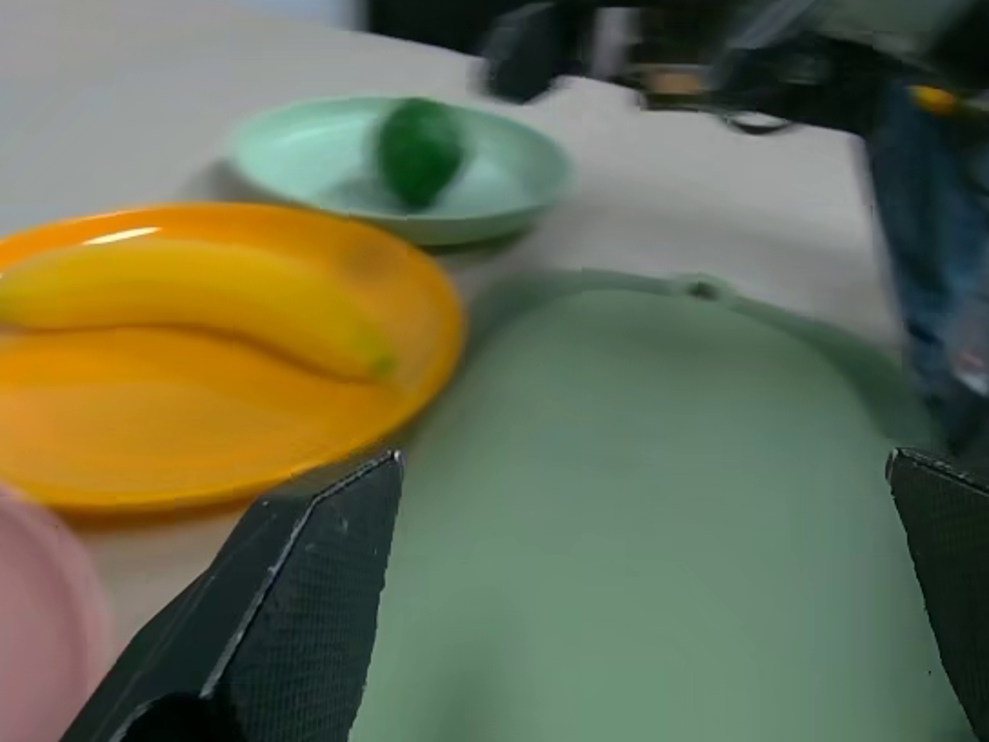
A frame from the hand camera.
If you faced the camera, which of your ears, right or left, would be nearer to the pink plate located at (55, 613)? Right
For the pink plate located at (55, 613) to come early in a sideways sweep across the picture, which side should the sweep start on, right or left? Left
